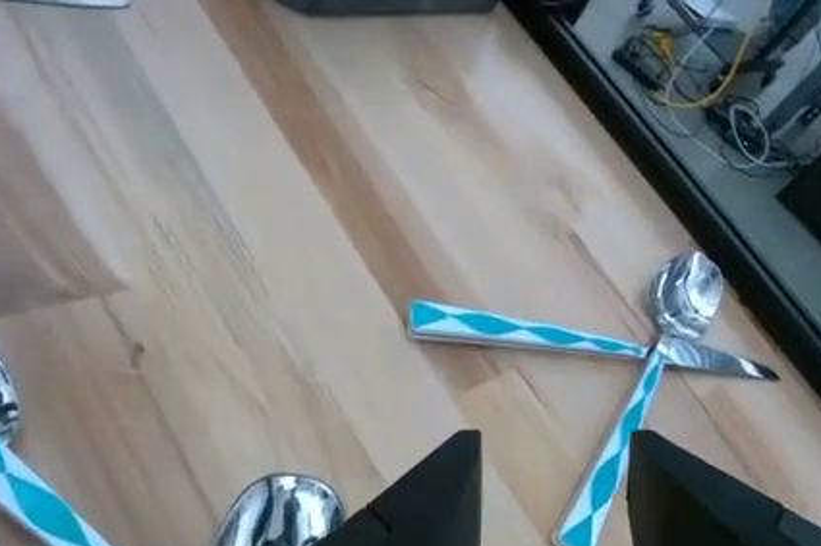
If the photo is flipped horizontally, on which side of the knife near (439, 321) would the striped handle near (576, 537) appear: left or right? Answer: Left.
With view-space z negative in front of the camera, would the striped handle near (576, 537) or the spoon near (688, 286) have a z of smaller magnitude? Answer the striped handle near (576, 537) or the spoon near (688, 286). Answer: The striped handle.
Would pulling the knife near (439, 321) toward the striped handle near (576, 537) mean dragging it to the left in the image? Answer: No.
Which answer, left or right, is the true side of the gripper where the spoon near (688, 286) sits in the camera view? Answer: Right.
